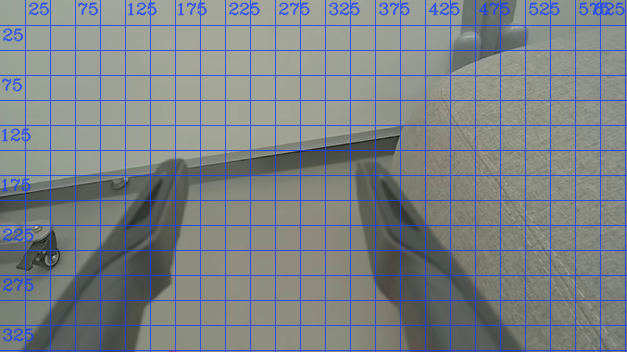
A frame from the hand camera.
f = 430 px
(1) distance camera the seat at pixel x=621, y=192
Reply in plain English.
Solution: Roughly 10.2 inches from the viewpoint.
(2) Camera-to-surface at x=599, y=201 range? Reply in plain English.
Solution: It's roughly 10.3 inches from the lens.
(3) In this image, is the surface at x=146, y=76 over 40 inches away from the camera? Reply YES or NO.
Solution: NO
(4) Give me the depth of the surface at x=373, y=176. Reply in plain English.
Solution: It's about 4.1 inches away.
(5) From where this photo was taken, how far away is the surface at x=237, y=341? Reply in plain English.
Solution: It's about 23.0 inches away.
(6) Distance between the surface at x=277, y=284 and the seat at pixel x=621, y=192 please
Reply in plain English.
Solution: Around 18.5 inches.
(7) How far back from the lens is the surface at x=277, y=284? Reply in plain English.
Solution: 25.3 inches or so.
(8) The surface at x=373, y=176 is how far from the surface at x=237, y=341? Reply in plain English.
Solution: About 21.3 inches.
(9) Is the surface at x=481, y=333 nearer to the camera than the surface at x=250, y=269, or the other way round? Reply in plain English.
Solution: The surface at x=481, y=333, it seems.
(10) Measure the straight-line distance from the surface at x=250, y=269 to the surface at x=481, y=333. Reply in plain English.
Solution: It's about 24.5 inches.
